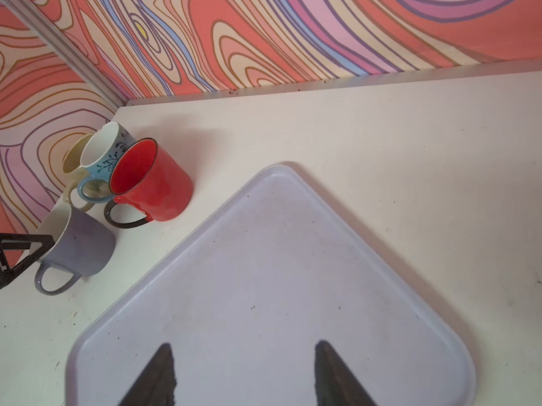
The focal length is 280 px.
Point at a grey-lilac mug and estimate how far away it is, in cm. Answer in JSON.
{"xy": [81, 252], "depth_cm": 42.7}
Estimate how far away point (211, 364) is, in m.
0.285
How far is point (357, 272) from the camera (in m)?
0.257
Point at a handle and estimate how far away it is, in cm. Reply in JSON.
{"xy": [45, 265], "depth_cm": 42.0}
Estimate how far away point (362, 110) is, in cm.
34.6
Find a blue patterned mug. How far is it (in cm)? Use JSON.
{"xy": [109, 142], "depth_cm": 44.8}
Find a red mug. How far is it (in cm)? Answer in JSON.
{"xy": [149, 183], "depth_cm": 36.6}
